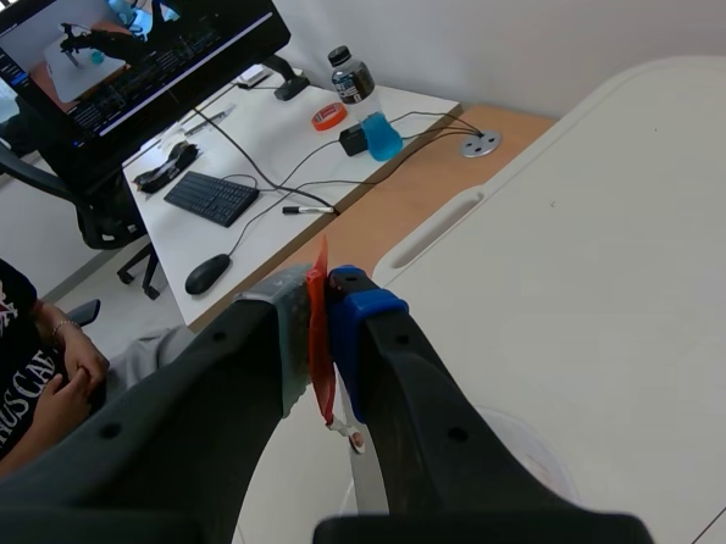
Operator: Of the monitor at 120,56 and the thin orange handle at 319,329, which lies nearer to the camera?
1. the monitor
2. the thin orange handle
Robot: 2
